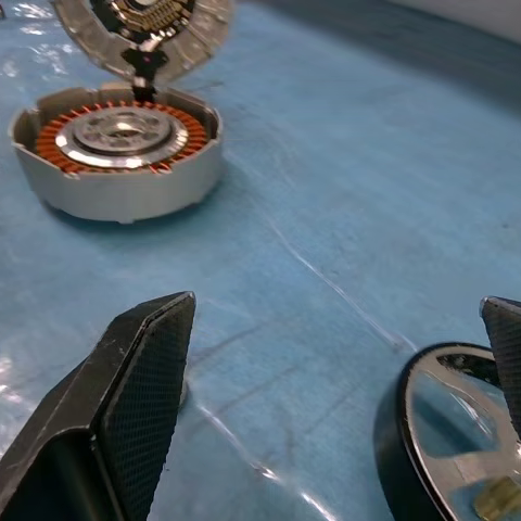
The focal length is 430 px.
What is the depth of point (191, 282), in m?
0.18
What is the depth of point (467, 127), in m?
0.33
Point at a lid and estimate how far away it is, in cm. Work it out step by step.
Position in the image: (185, 32)
Opposite edges: (75, 41), (221, 41)
Size in the image = 221 - 75 = 146 px
True size ≈ 7.5 cm
Depth = focal length × true size / size in the image = 430 × 7.5 / 146 = 22.1 cm
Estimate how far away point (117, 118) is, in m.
0.21
